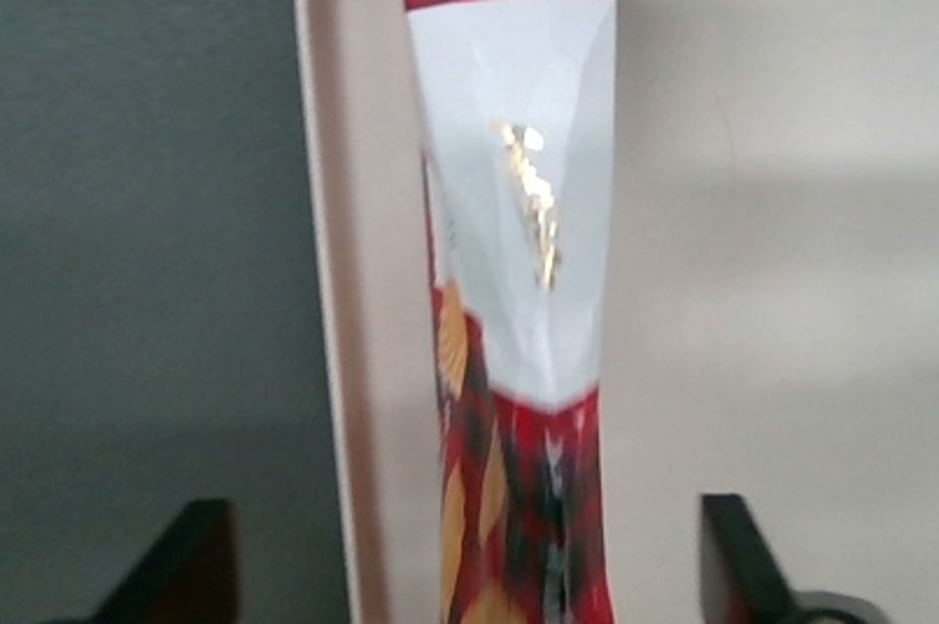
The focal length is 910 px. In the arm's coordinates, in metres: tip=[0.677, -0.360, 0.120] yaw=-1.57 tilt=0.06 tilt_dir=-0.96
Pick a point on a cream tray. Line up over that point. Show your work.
Cream tray: at (937, 238)
Spot straight below the gripper: (461, 462)
Gap right in the image ≈ 0.143 m
Gap up in the image ≈ 0.033 m
Image right, in the arm's axes = (cos(yaw), sin(yaw)) = (cos(-1.57), sin(-1.57)) = (0.001, -1.000)
Image up, in the arm's axes = (-sin(yaw), cos(yaw)) = (1.000, 0.001)
Move = gap right * image right + gap up * image up = 0.143 * (0.001, -1.000) + 0.033 * (1.000, 0.001) = (0.033, -0.143) m
Target = tip + move = (0.677, -0.360) + (0.033, -0.143) = (0.710, -0.503) m
Distance to move = sqrt(0.033^2 + (-0.143)^2) = 0.147 m
Lined up to begin with (within 0.02 m)? 0.147 >= 0.02, so no
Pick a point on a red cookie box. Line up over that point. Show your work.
Red cookie box: at (506, 171)
Spot straight below the gripper: (461, 462)
Gap right in the image ≈ 0.009 m
Gap up in the image ≈ 0.063 m
Image right, in the arm's axes = (cos(yaw), sin(yaw)) = (cos(-1.57), sin(-1.57)) = (0.001, -1.000)
Image up, in the arm's axes = (-sin(yaw), cos(yaw)) = (1.000, 0.001)
Move = gap right * image right + gap up * image up = 0.009 * (0.001, -1.000) + 0.063 * (1.000, 0.001) = (0.063, -0.009) m
Target = tip + move = (0.677, -0.360) + (0.063, -0.009) = (0.740, -0.369) m
Distance to move = sqrt(0.063^2 + (-0.009)^2) = 0.064 m
Lined up to begin with (within 0.02 m)? 0.064 >= 0.02, so no
